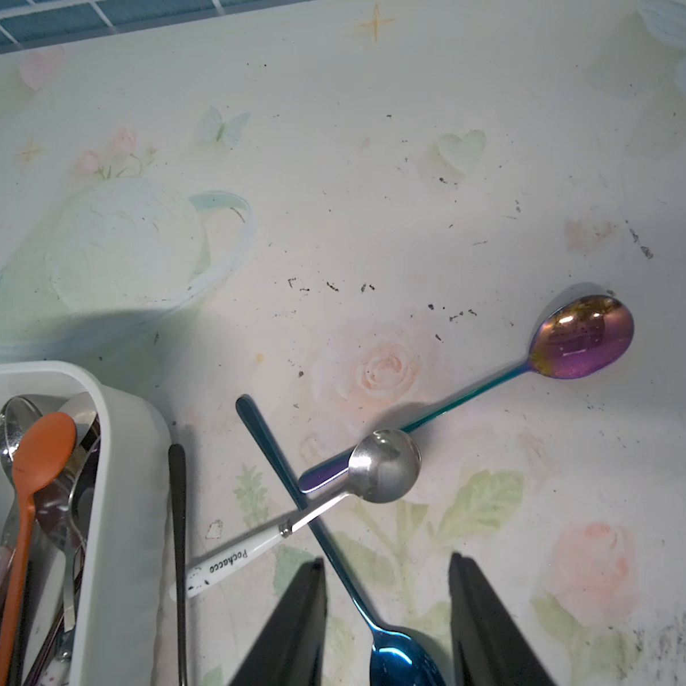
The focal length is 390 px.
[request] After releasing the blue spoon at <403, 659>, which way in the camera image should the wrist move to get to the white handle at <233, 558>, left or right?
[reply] Left.
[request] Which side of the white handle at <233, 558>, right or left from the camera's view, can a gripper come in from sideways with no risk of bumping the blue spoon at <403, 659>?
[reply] Left.
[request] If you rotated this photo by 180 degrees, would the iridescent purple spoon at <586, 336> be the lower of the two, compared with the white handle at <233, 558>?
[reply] Yes.
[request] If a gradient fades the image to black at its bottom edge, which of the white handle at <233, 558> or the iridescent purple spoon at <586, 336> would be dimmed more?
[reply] The white handle.
